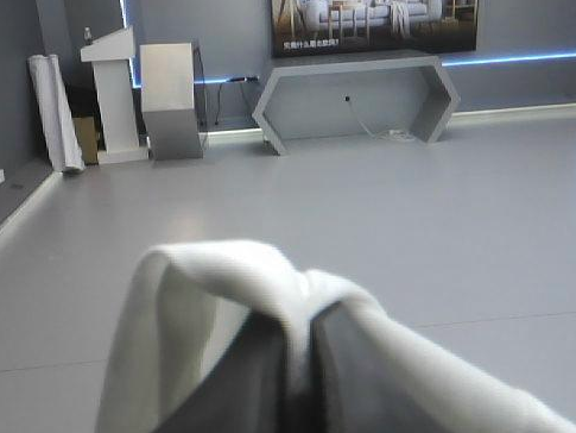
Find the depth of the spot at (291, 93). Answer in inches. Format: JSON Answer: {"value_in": 186.3}
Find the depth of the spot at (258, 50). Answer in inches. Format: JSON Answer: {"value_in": 199.2}
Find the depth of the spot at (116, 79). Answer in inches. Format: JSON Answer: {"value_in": 182.8}
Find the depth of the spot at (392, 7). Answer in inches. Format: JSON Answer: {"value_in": 195.1}
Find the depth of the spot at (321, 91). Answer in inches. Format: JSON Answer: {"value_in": 186.8}
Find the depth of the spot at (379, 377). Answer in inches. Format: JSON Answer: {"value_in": 3.4}
